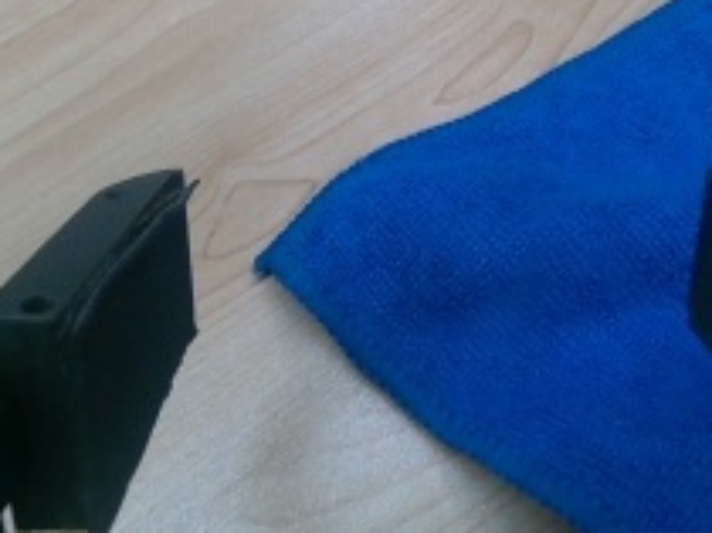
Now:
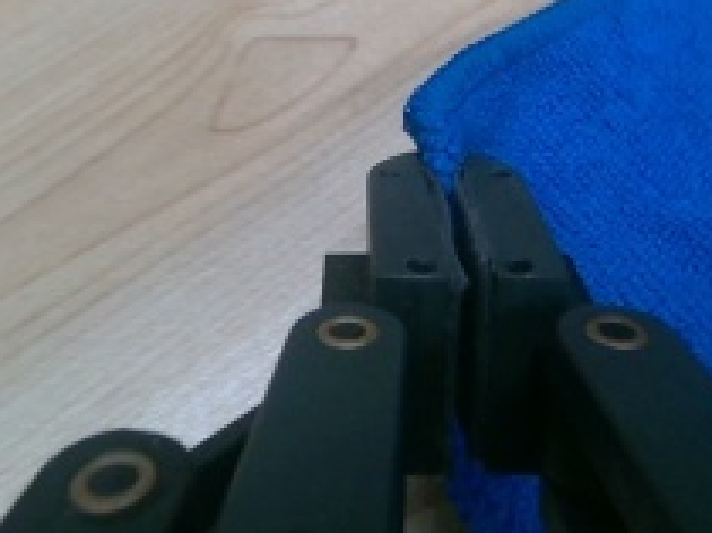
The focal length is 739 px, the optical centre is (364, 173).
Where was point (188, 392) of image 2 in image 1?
[178, 460]
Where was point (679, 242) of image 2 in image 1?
[562, 344]
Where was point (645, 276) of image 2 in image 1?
[533, 371]
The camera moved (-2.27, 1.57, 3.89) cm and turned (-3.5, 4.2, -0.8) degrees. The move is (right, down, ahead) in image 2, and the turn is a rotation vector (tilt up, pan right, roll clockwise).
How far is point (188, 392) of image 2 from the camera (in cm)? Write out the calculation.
In image 1: (178, 460)
Lens distortion: small
Corrected for the turn = (178, 460) rotated by (3.5, -4.2, 0.8) degrees = (120, 412)
Shift in x = 120 - 188 = -68 px
Pixels from centre = 120 - 364 = -244 px
Depth = (focal length × move right - pixels from centre × move ahead) / shift = (739 × (-2.27) - (-244) × 3.89) / (-68) = (-1677.53 - (-949.16)) / (-68) = -728.37 / (-68) = 10.7 cm
